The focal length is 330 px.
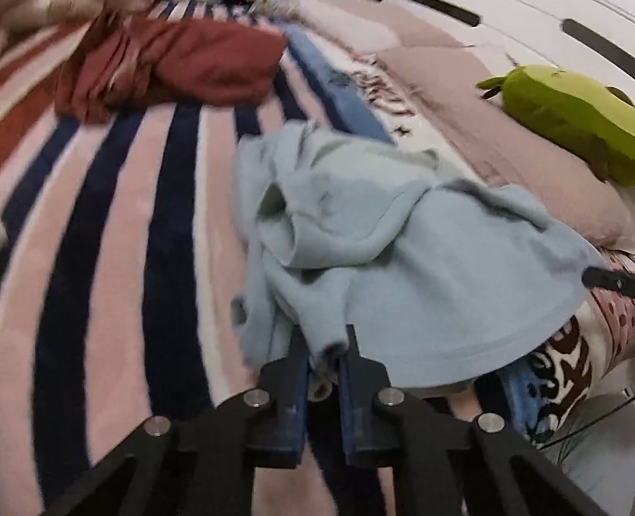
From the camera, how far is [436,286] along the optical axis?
165 mm

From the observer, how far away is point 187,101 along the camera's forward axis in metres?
0.35

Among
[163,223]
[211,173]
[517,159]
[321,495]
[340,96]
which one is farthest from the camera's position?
[340,96]

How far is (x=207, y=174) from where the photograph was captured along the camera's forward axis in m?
0.27

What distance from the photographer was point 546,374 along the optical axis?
0.23 m

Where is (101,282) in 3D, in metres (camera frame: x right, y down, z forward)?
(-0.134, 0.016, 0.169)

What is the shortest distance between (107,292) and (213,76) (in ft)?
1.00

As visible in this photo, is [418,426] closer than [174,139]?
Yes

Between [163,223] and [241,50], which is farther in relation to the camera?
[241,50]

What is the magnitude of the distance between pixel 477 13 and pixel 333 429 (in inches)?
48.78

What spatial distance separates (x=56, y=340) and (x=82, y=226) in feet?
0.30

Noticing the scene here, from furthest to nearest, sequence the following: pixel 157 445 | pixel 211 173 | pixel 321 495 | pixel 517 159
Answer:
pixel 517 159
pixel 211 173
pixel 321 495
pixel 157 445

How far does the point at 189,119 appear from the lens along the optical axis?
0.33m

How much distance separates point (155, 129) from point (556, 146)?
0.61 m

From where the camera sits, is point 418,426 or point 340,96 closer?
point 418,426

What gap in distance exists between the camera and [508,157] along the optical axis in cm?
40.7

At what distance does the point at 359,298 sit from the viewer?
16.1 centimetres

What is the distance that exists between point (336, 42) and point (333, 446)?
3.253ft

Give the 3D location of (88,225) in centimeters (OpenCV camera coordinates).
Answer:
(-16.4, -2.2, 19.1)

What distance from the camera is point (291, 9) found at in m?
0.93

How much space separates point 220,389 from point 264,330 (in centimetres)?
4.2

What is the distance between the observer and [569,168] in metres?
0.39

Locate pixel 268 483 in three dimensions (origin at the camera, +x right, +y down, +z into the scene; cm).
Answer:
(-2.4, 11.0, 13.0)
